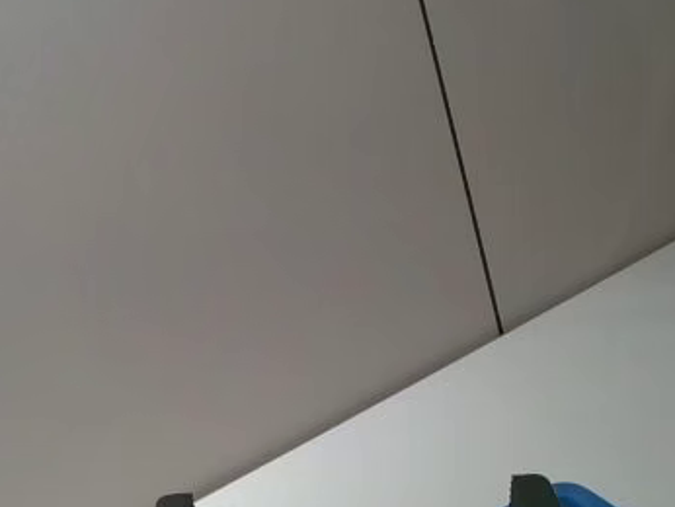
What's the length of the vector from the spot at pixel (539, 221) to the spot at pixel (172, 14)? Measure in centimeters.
Roughly 35.4 cm
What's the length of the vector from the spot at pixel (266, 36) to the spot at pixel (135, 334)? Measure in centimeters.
Roughly 22.3 cm
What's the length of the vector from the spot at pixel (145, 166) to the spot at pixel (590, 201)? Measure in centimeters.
Roughly 39.9 cm
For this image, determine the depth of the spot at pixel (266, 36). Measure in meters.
Roughly 0.528 m
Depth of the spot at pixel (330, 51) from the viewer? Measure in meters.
Roughly 0.553 m
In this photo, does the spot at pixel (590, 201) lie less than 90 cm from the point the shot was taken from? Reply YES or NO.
YES
